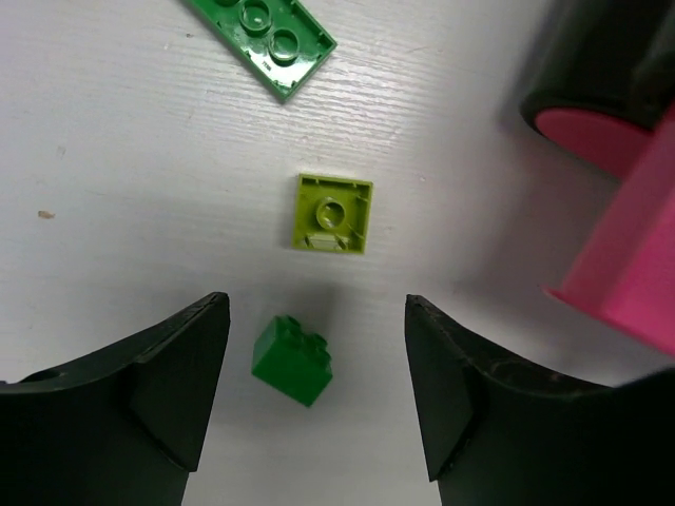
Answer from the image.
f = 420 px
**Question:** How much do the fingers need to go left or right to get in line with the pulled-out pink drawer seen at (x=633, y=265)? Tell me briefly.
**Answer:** Best guess: 8.6 cm to the right.

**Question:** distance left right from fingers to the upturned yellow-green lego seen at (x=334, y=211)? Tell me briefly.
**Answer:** Around 0.7 cm to the right.

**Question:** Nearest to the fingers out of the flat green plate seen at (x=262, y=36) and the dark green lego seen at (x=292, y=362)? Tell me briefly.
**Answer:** The dark green lego.

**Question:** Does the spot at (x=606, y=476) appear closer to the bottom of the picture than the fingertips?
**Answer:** Yes.

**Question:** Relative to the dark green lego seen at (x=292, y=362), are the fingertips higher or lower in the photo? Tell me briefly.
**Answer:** The fingertips are higher in the photo.

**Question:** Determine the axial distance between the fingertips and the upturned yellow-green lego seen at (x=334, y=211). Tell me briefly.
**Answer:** Something like 5.0 cm.

